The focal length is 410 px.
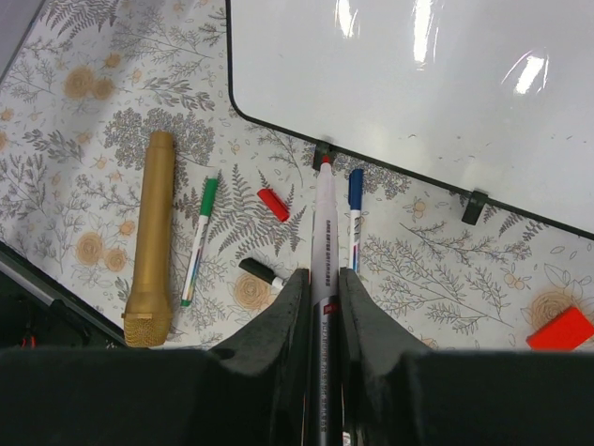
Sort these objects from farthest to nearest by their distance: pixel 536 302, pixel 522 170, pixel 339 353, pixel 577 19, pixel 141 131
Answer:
pixel 141 131 → pixel 536 302 → pixel 522 170 → pixel 577 19 → pixel 339 353

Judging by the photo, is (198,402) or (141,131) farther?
(141,131)

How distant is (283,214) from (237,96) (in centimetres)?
13.0

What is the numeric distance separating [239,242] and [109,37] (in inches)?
13.19

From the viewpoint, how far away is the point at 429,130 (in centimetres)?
33.8

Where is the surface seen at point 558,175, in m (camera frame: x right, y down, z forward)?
(0.207, -0.038, 0.305)

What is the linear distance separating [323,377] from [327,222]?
0.220ft

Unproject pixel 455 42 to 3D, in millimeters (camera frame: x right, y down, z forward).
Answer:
(118, -134, 292)

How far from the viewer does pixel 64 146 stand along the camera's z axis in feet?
1.764

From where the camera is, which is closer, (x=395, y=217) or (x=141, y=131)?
(x=395, y=217)

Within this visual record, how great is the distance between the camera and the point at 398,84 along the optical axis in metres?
0.332

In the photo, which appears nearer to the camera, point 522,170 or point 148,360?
point 148,360

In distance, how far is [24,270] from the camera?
0.524 metres

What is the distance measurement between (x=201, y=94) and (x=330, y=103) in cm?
18.8

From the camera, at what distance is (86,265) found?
1.637 feet

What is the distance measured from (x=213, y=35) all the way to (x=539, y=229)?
16.55 inches

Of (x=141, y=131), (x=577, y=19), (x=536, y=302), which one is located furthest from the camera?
(x=141, y=131)

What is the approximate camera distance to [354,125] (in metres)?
0.372

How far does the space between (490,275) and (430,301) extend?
6.0 centimetres

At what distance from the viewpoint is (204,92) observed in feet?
1.597

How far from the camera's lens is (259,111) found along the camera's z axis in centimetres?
42.0

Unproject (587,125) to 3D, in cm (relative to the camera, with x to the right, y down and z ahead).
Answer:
(21.0, -7.1, 27.7)

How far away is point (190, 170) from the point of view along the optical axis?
1.562 ft
